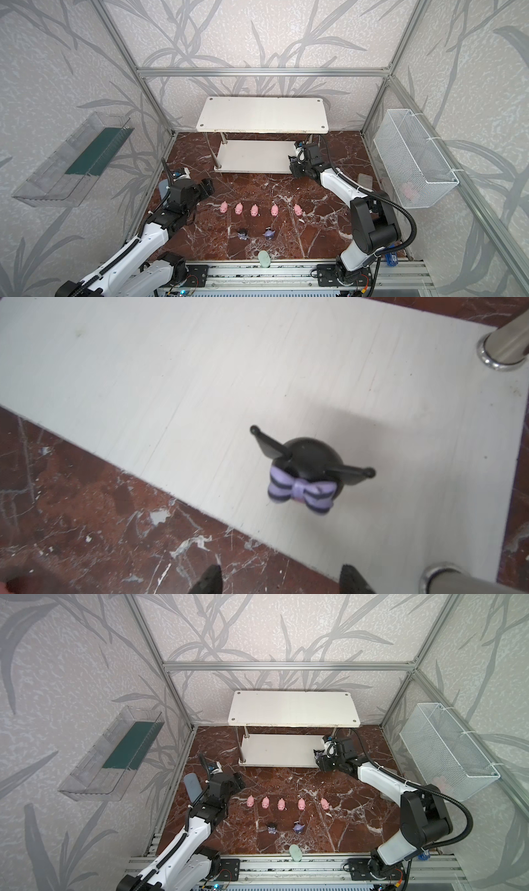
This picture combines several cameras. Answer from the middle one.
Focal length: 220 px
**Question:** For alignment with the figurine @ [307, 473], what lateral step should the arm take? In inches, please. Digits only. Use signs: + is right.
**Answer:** +0.6

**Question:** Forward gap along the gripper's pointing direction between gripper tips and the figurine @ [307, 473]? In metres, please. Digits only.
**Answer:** 0.021

